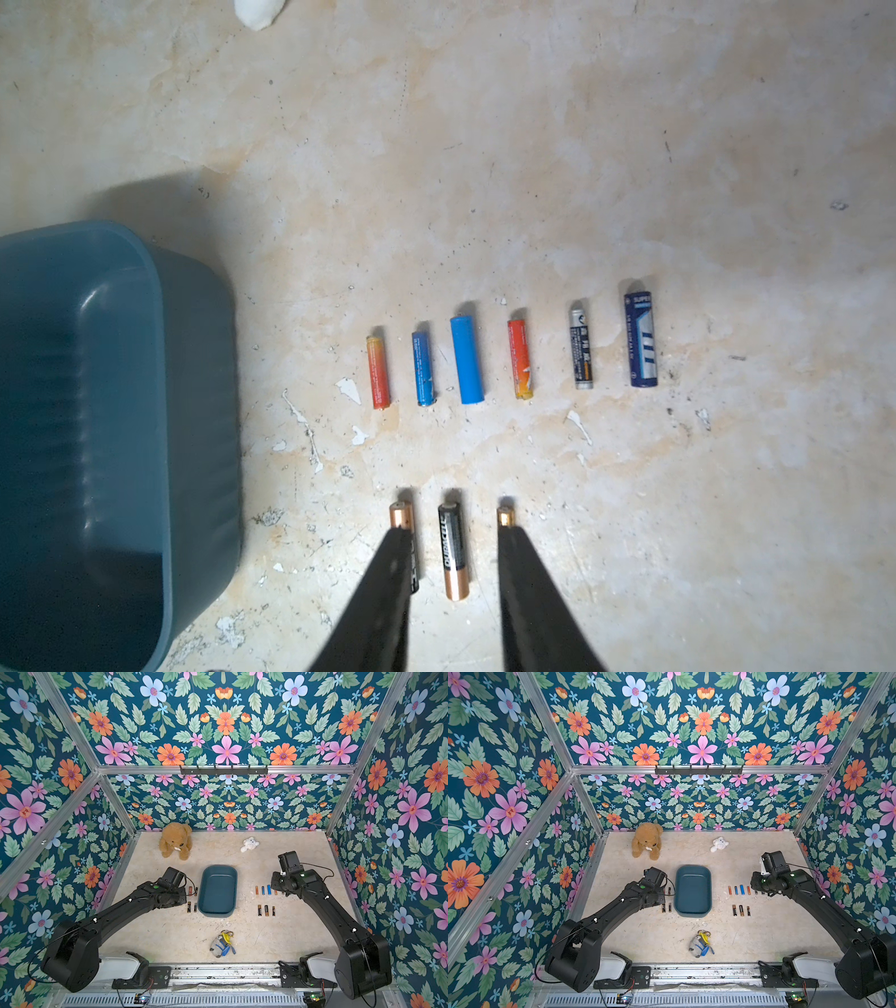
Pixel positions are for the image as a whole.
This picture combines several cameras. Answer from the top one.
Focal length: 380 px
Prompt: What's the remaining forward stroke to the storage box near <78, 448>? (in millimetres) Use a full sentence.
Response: For the fingertips to be even with the storage box near <78, 448>, the arm must advance 155 mm.

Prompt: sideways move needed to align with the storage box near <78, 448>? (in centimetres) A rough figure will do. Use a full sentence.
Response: The arm's lateral step to align the jaws with the storage box near <78, 448> is 27 cm left.

